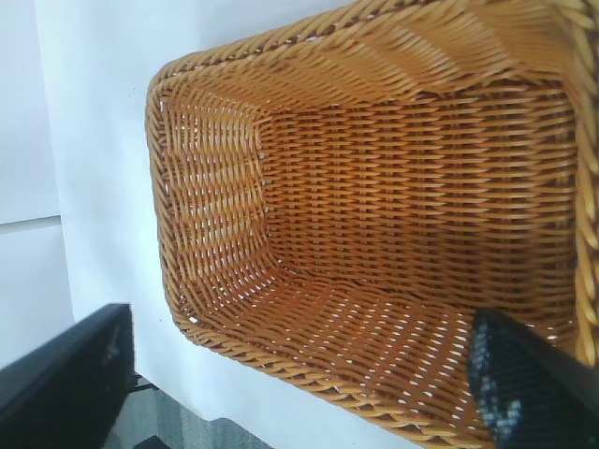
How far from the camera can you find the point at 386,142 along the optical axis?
293mm

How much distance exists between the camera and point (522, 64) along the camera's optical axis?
0.736 feet

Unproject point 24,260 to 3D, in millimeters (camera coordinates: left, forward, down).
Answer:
(388, 677, 65)

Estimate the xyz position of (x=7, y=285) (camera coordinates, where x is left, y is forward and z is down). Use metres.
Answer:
(0.406, 0.666, 0.098)

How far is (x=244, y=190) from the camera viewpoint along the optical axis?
0.369 metres

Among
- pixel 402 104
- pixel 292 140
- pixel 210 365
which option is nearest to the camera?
pixel 402 104

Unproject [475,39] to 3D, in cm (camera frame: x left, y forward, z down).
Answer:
(-7.2, 20.2, -7.3)

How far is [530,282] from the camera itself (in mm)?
247

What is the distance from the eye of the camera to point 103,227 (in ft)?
1.919

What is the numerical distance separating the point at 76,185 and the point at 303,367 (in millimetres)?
479

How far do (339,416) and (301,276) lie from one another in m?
0.105

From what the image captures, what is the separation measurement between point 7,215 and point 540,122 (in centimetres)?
66.6

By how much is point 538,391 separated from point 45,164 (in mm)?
717

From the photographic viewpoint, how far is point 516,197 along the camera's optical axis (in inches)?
9.73

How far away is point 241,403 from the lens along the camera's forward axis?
436mm

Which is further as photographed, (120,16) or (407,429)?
(120,16)

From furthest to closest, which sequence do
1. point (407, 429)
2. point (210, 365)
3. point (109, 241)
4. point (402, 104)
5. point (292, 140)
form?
point (109, 241) → point (210, 365) → point (292, 140) → point (402, 104) → point (407, 429)

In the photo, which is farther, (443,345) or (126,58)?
(126,58)

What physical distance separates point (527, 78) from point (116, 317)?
21.4cm

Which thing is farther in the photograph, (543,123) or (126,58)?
(126,58)

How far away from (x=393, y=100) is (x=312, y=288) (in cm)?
14.1

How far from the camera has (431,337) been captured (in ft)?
0.881

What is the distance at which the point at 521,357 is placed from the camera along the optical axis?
9.8cm
